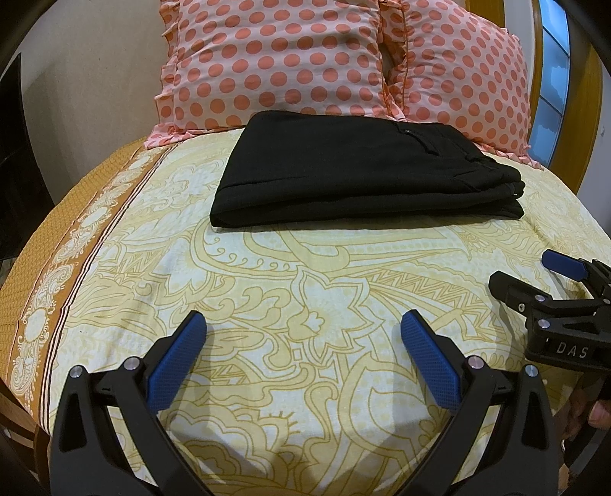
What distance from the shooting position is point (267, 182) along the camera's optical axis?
17.0 cm

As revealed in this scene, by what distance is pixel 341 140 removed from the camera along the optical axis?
0.240 metres

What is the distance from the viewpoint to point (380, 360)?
0.333ft

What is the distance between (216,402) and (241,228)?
4.76 inches

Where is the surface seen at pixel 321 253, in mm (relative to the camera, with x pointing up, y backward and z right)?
(-3, -153, 11)

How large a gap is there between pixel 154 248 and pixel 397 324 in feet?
0.581

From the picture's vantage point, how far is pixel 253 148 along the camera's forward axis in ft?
0.735

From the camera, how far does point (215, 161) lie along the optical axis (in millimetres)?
264

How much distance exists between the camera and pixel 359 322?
117 millimetres

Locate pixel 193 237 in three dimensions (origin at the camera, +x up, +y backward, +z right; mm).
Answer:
(9, -164, -84)

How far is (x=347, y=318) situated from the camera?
0.391 feet

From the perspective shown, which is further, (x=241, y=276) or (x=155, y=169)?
(x=155, y=169)

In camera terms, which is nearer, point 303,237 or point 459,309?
point 459,309

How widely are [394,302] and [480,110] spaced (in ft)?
1.606

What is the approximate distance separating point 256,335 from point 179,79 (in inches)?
18.18

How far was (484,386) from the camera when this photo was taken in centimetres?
4.9

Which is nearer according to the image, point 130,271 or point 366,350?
point 366,350

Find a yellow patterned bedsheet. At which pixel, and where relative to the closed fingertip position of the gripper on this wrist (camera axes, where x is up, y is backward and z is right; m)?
[306,275], offset (0.019, -0.009, 0.001)
